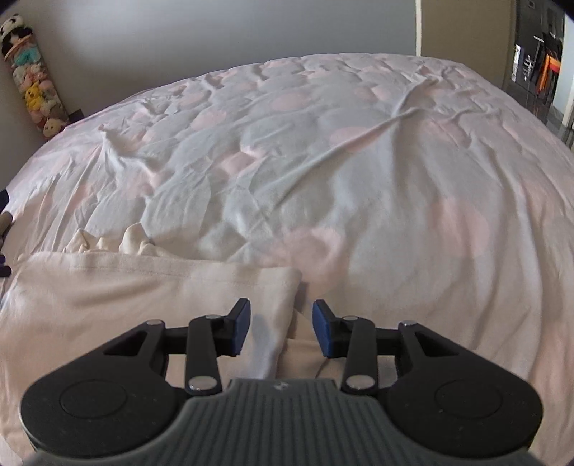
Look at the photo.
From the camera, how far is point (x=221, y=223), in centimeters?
~26.8 centimeters

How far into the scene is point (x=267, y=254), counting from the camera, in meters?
~0.234 meters

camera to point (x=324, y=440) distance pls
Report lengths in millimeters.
~40 millimeters

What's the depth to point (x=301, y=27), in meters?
~1.107 meters

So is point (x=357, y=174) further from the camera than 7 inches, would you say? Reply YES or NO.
YES

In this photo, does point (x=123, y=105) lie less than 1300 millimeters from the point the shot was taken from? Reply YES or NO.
YES

